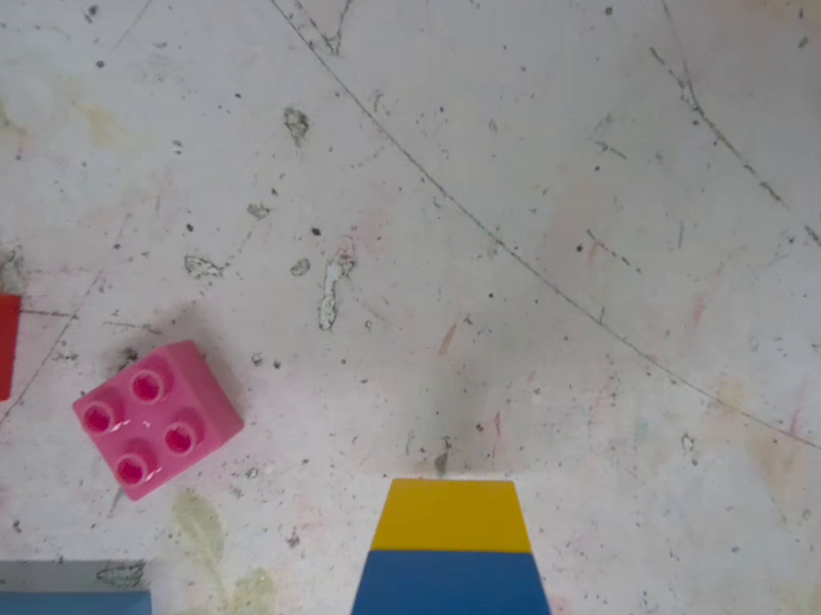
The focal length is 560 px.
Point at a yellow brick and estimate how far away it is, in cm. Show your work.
Pixel: (458, 527)
Opposite edges: (381, 514), (521, 517)
Size in pixels = √((521 − 381)² + (517 − 514)²) = 140 px
Actual size ≈ 3.1 cm
Depth = focal length × actual size / size in pixels = 560 × 3.1 / 140 = 12.4 cm
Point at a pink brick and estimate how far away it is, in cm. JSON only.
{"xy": [157, 416], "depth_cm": 16.0}
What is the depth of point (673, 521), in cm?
18.7
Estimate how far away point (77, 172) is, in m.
0.171
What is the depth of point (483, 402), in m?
0.181
